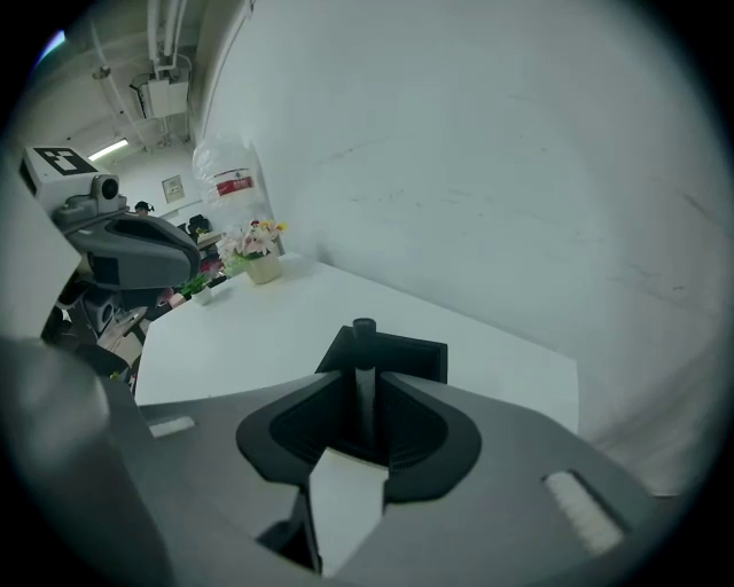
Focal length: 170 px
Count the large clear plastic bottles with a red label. There is one large clear bottle with a red label.
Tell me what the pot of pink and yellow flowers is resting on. The flower pot is resting on the white tabletop.
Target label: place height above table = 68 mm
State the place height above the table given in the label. The place height above the table is 68 mm.
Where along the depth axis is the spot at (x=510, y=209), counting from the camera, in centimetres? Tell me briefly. 20.5 cm, roughly.
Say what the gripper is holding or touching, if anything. The gripper appears to be around a dark upright rod-like object with a black, flat-sided part behind it.
